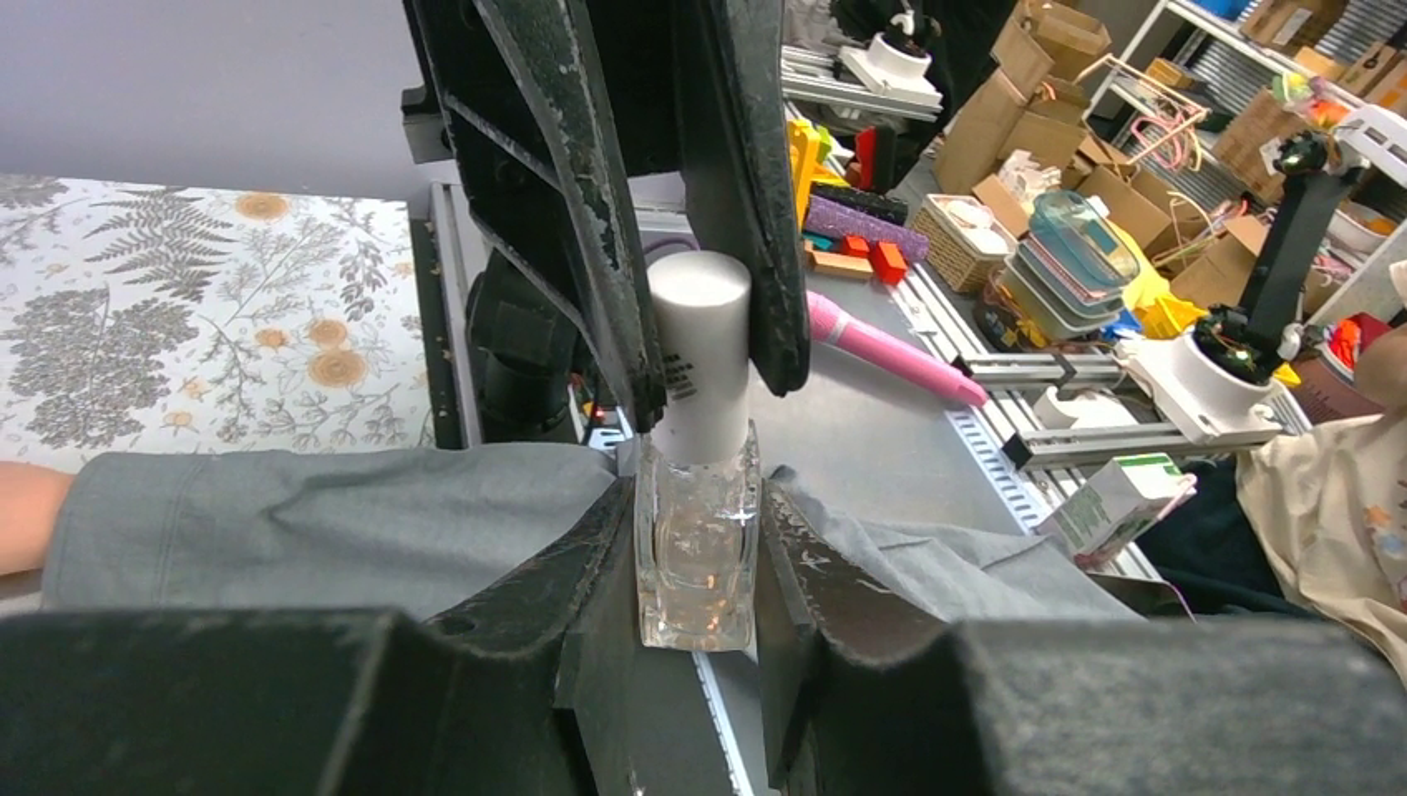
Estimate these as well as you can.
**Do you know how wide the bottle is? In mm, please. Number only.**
20

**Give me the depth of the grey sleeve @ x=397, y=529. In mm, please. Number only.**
420

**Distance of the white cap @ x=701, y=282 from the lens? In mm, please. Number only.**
100

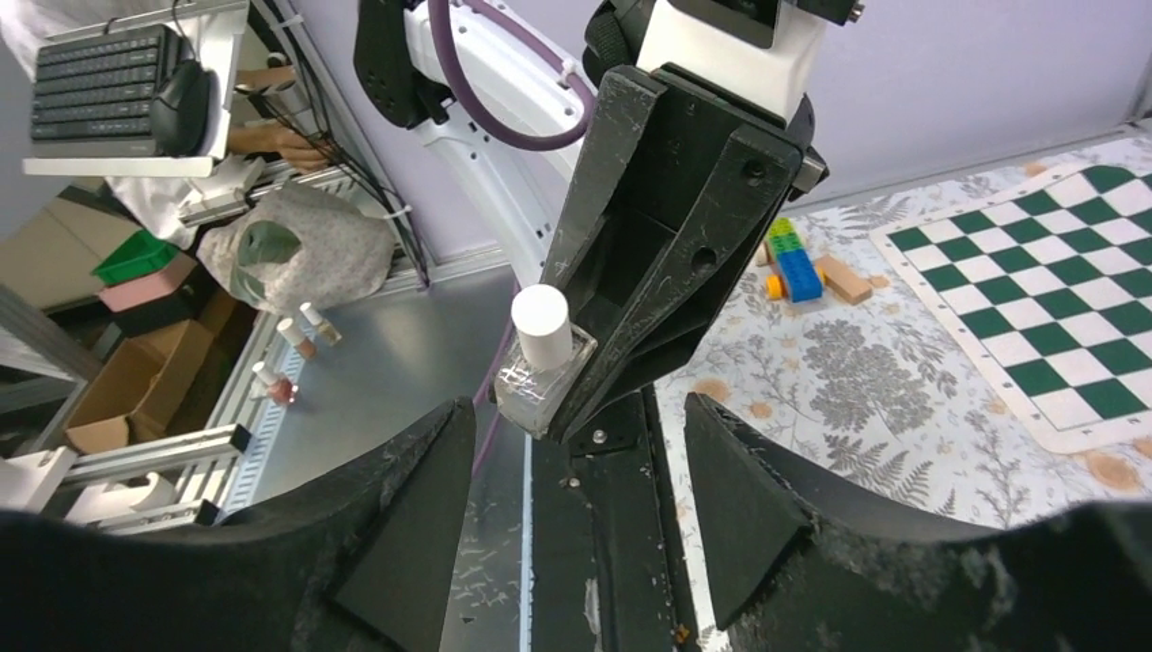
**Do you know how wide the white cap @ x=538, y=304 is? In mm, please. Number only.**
14

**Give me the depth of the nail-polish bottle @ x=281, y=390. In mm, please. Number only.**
763

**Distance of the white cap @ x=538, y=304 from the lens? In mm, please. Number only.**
161

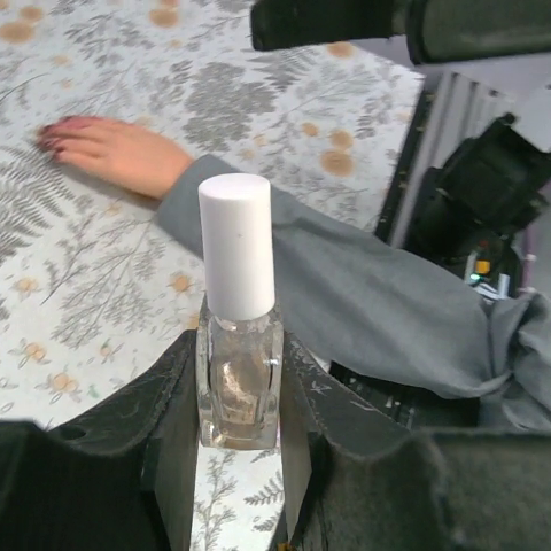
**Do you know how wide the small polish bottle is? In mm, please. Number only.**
17

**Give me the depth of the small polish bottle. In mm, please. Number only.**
112

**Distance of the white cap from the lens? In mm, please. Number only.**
99

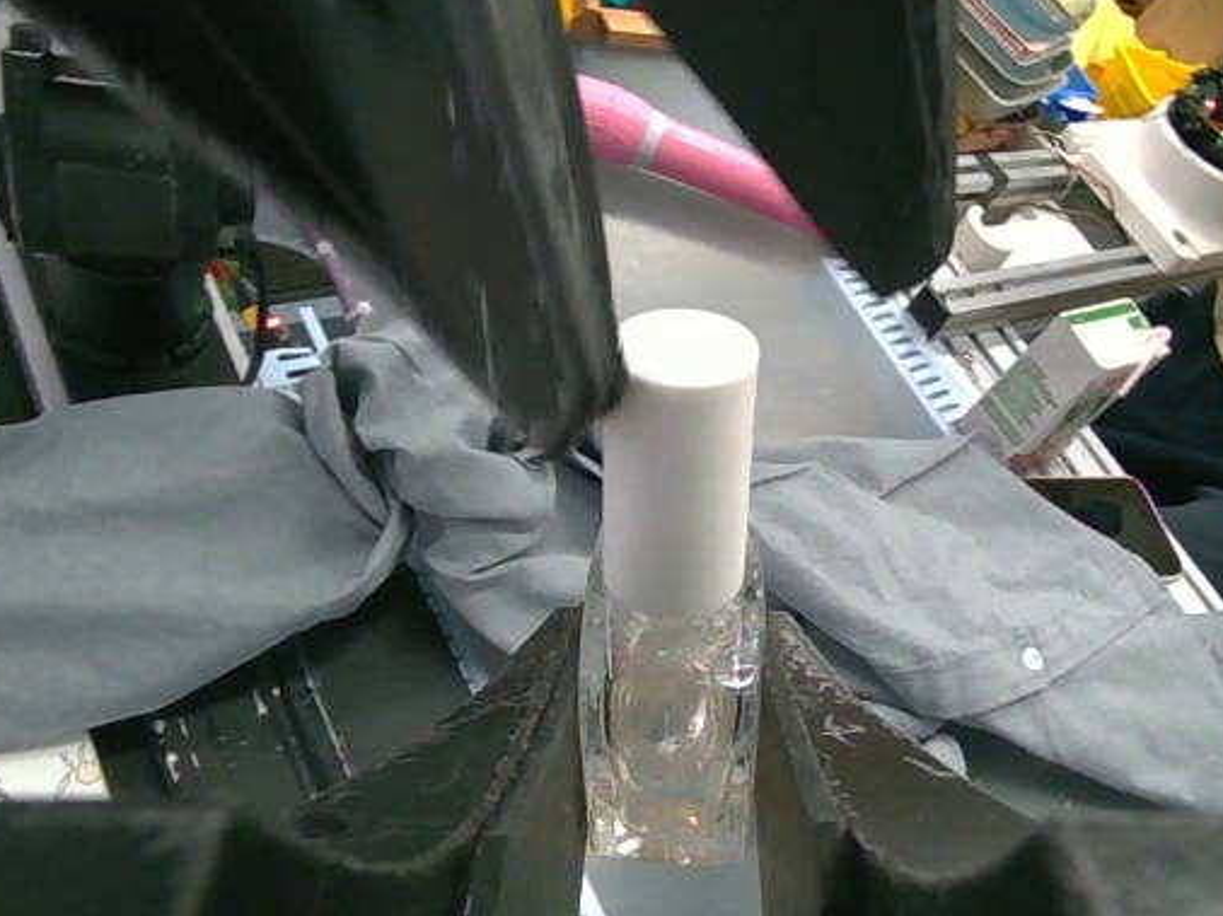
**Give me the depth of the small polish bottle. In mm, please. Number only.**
112

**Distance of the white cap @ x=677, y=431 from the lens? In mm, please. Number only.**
99

